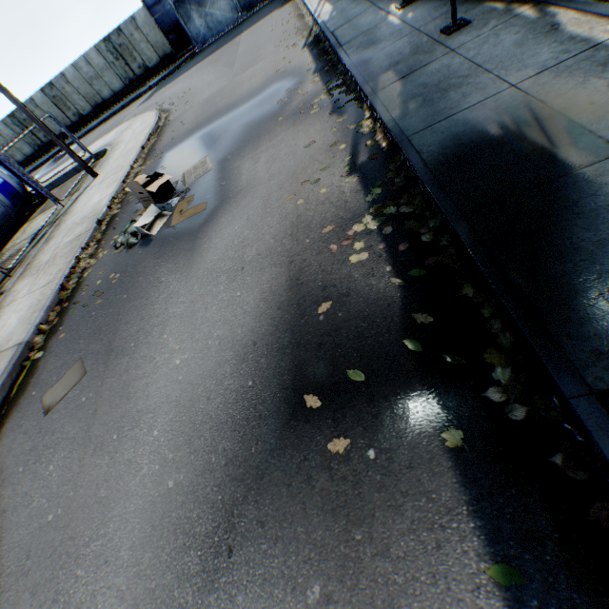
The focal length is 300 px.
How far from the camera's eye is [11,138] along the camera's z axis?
87.9 feet

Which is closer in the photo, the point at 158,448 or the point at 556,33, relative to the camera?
the point at 158,448

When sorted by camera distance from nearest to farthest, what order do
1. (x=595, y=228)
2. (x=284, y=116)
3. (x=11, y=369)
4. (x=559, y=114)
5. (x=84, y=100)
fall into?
1. (x=595, y=228)
2. (x=559, y=114)
3. (x=11, y=369)
4. (x=284, y=116)
5. (x=84, y=100)

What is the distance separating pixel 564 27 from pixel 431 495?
6014mm

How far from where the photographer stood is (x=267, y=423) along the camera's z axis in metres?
2.90

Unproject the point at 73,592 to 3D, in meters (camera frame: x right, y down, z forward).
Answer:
(-2.12, 2.64, 2.79)

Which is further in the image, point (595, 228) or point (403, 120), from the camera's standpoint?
point (403, 120)

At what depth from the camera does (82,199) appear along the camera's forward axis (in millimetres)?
10969

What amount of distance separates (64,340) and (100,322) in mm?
931

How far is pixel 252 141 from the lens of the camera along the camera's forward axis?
736 centimetres

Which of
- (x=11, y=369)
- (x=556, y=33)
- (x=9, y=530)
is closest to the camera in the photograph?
(x=9, y=530)

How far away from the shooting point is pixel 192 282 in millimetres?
4922

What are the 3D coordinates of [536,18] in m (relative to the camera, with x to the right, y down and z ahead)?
(3.44, -4.24, 4.52)

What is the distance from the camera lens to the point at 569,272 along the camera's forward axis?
229 centimetres

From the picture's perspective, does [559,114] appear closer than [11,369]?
Yes

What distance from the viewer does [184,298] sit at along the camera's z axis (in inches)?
188

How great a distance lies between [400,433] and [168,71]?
29.2 meters

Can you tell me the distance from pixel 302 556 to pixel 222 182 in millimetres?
6663

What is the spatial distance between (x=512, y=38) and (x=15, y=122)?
3681 centimetres

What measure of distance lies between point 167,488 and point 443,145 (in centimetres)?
494

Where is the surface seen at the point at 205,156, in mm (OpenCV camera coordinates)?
(-2704, -4024, 8281)

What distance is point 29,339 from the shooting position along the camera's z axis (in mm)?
6031

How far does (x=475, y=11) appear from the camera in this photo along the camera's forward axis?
5555 millimetres
